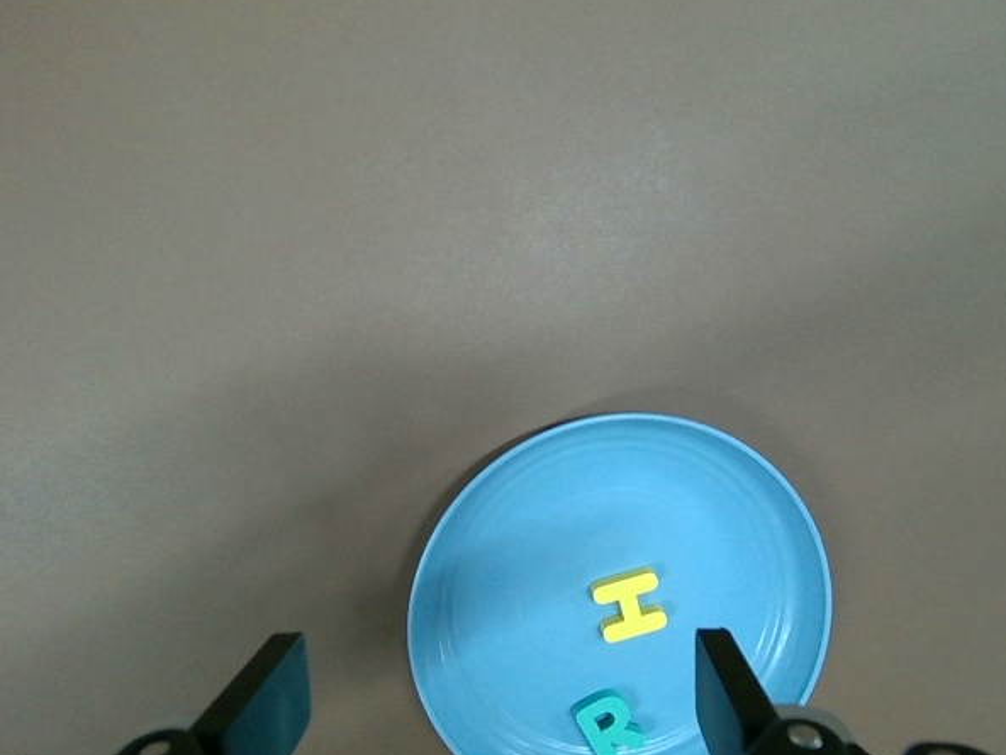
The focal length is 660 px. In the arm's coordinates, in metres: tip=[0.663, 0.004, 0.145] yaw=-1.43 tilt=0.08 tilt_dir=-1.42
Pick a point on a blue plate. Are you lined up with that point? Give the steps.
Blue plate: at (608, 494)
Spot straight below the gripper: (496, 497)
Offset right in the picture ≈ 0.052 m
Offset up in the picture ≈ -0.003 m
Picture right, in the arm's axes = (cos(yaw), sin(yaw)) = (cos(-1.43), sin(-1.43)) = (0.140, -0.990)
Picture up, in the arm's axes = (-sin(yaw), cos(yaw)) = (0.990, 0.140)
Move = offset right × picture right + offset up × picture up = 0.052 × (0.140, -0.990) + (-0.003) × (0.990, 0.140) = (0.004, -0.052) m
New position = tip + move = (0.663, 0.004) + (0.004, -0.052) = (0.667, -0.048) m
Distance to move = √(0.004² + (-0.052)²) = 0.052 m
Lined up (within 0.02 m)? 0.052 ≥ 0.02, so no
